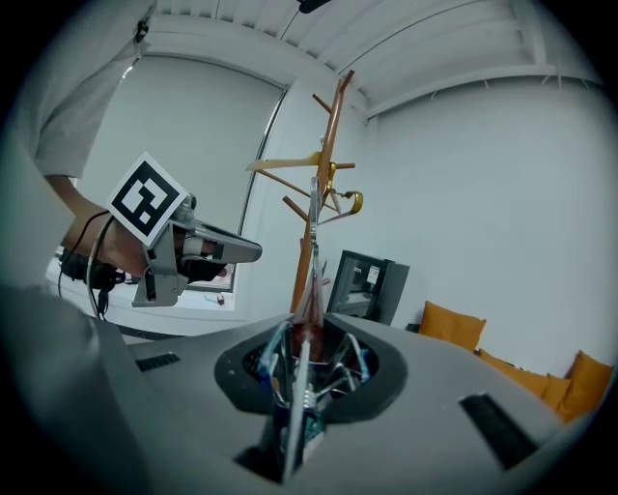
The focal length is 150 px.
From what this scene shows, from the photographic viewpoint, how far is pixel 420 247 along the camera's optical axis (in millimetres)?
963

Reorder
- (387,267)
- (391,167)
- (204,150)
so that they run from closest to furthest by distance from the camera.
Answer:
(387,267), (204,150), (391,167)

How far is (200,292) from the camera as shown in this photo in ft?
3.60

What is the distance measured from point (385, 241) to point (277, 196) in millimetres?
1012

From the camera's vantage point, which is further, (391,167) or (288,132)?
(391,167)

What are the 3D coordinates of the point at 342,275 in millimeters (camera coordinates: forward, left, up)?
(1093, -232, -237)

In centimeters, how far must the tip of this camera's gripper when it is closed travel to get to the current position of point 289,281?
124.1

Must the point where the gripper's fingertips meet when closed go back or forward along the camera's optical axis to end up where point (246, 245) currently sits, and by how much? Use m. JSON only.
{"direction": "forward", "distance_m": 0.080}

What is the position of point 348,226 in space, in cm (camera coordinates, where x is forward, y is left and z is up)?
(155.6, -39.3, 19.1)

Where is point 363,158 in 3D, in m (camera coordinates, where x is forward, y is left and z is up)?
(1.566, -0.623, 1.045)

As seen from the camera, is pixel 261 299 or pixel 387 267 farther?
pixel 261 299

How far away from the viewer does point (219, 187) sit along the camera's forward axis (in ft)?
3.51

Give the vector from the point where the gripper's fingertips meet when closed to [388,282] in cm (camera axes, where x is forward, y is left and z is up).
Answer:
(73.5, -48.9, -19.0)

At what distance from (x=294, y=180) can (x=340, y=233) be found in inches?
27.92

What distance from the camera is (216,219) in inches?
43.35

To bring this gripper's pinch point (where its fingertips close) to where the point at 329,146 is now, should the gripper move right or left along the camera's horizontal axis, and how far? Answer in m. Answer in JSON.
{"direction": "right", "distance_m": 0.062}

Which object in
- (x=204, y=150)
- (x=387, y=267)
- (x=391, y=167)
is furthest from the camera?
(x=391, y=167)

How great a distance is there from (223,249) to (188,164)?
1.34 metres

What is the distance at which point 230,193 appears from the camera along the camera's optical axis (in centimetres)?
113.0

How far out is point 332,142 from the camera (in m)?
0.41

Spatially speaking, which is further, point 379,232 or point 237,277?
point 379,232

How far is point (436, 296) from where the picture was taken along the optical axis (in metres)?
0.80

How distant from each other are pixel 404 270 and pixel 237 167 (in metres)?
1.60

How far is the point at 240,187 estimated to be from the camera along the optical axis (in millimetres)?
1172

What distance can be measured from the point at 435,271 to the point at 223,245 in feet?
3.96

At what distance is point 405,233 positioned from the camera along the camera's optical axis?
1.09 m

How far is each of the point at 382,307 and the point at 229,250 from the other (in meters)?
1.01
